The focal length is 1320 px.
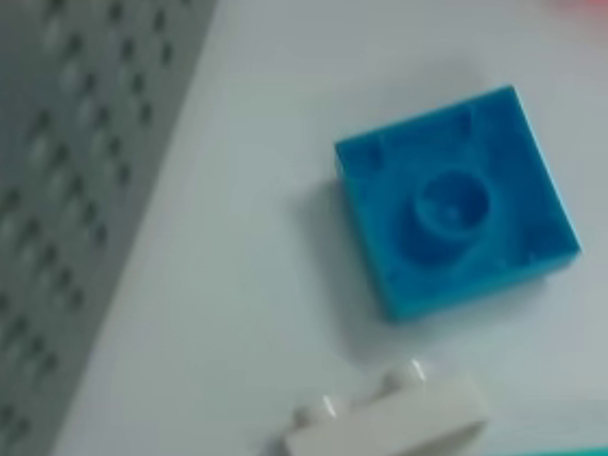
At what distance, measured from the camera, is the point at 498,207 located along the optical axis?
0.731 ft

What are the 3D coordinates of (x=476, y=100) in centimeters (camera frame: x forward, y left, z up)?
(22.5, -2.9, 2.1)

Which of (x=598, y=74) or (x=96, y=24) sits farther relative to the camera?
(x=598, y=74)

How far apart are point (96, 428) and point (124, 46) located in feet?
0.24

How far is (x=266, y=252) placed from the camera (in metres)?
0.23

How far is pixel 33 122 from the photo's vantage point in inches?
5.85

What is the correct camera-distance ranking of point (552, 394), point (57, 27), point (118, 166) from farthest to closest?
point (552, 394) → point (118, 166) → point (57, 27)

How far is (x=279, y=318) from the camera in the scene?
8.94 inches

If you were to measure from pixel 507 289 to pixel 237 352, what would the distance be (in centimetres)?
4.7

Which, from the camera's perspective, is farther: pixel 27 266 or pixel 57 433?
pixel 57 433

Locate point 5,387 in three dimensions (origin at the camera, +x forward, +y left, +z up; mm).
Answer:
(168, 38, -21)

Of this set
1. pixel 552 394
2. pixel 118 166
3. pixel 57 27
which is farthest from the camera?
pixel 552 394

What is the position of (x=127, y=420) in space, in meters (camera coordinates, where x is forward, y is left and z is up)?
(0.221, 0.030, -0.033)

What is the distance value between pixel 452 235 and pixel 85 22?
0.274ft

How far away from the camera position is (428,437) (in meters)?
0.20

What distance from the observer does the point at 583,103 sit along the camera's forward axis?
0.24 m

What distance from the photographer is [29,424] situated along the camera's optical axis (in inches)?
7.35

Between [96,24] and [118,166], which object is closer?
[96,24]

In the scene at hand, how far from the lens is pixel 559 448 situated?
22.0cm

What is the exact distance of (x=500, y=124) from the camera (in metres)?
0.23

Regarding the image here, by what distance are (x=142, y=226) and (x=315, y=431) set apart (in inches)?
2.03

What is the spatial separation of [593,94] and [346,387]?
6.8cm

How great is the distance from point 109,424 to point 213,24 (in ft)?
0.25
